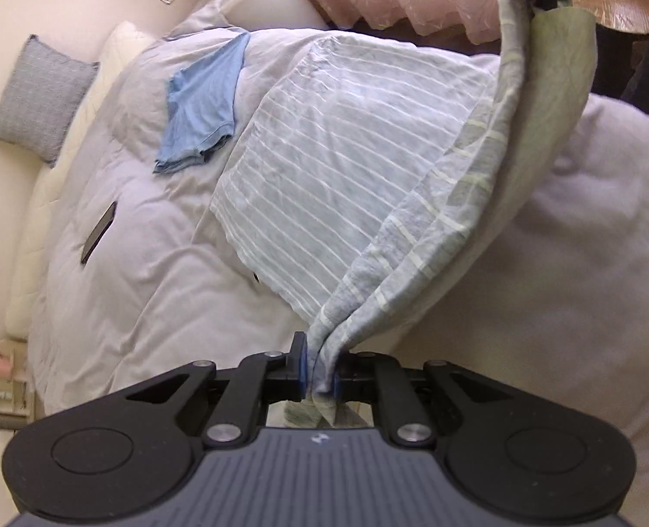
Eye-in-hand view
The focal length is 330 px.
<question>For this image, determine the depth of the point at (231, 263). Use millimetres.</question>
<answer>The depth is 405 millimeters.</answer>
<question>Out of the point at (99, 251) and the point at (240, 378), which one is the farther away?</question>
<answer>I think the point at (99, 251).</answer>
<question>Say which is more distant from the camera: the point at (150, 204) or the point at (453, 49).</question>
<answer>The point at (453, 49), by depth.</answer>
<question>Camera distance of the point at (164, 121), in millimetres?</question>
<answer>Its depth is about 628 millimeters.</answer>
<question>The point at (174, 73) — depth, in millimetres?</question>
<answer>That's 619 millimeters.</answer>
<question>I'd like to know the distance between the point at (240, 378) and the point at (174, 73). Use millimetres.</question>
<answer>It's about 797 millimeters.</answer>
